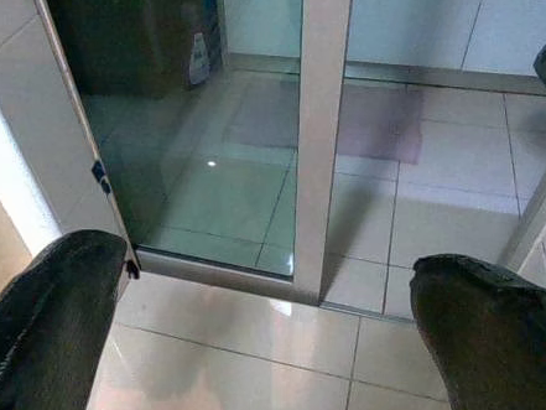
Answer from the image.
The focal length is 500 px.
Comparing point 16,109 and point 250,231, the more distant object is point 250,231.
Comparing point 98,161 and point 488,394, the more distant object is point 98,161.
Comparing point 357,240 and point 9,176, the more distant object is point 357,240.
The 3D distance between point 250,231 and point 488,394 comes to 31.1 inches.
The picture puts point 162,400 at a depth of 31.3 inches.
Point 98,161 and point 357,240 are 19.8 inches apart.
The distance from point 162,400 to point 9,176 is 16.7 inches.
